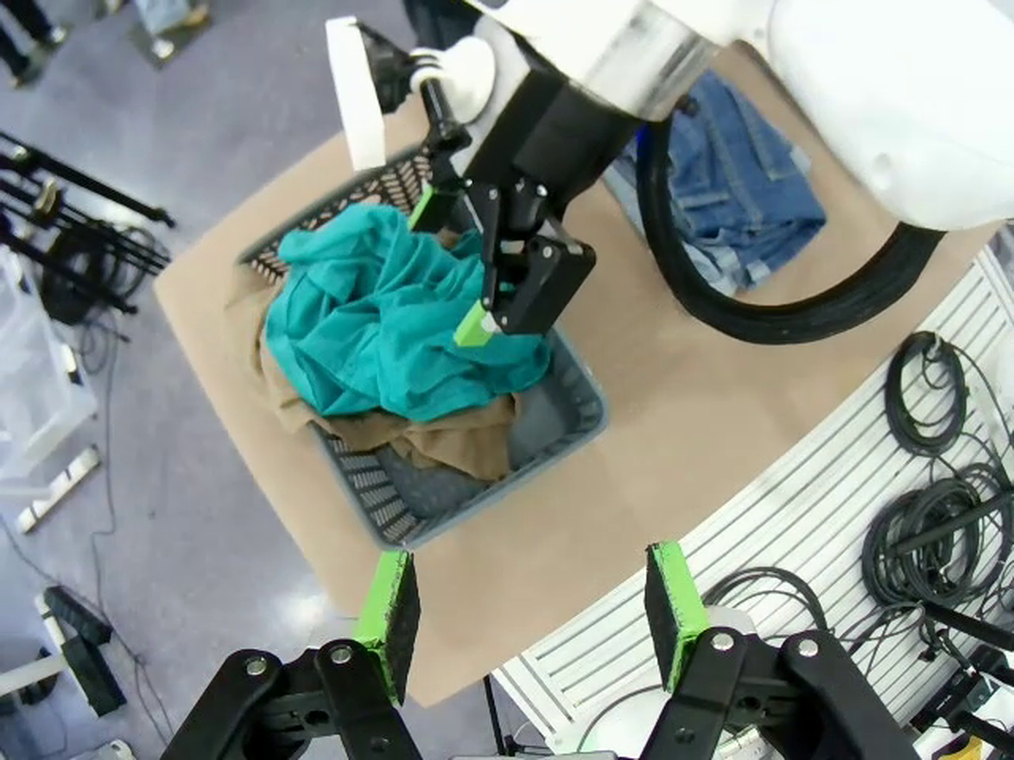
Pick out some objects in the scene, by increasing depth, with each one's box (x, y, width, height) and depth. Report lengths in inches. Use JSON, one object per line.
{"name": "teal cloth", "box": [266, 204, 284, 219], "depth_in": 18.0}
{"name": "brown cloth", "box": [225, 264, 293, 217], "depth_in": 21.1}
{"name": "blue denim garment", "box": [605, 73, 220, 221], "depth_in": 21.1}
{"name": "gray plastic basket", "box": [239, 147, 368, 401], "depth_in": 22.1}
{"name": "coiled black cable", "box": [862, 464, 152, 144], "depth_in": 26.4}
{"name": "coiled black cable", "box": [702, 567, 128, 63], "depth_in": 27.1}
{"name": "coiled black cable", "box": [884, 331, 84, 125], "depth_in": 27.2}
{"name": "clear plastic bin", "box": [0, 247, 97, 244], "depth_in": 58.6}
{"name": "coiled black cable", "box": [40, 228, 120, 98], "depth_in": 59.8}
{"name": "black tripod", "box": [0, 131, 176, 192], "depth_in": 61.2}

